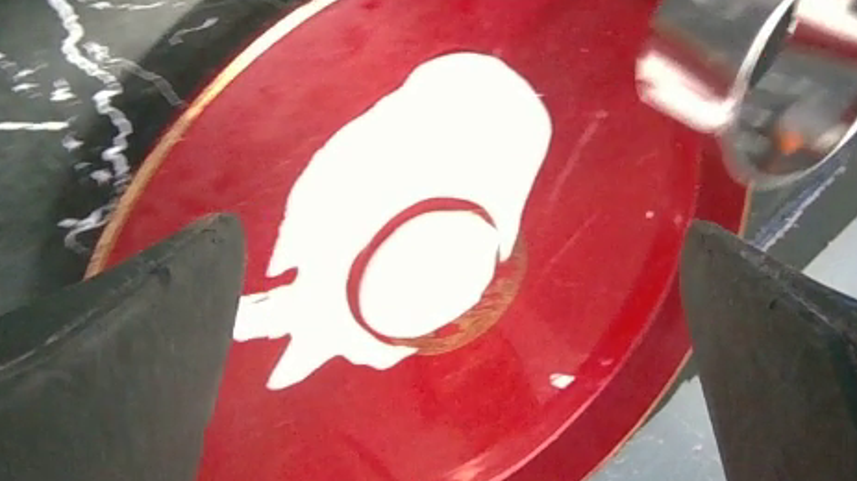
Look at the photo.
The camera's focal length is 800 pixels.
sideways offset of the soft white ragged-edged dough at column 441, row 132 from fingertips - Left 0.8cm.
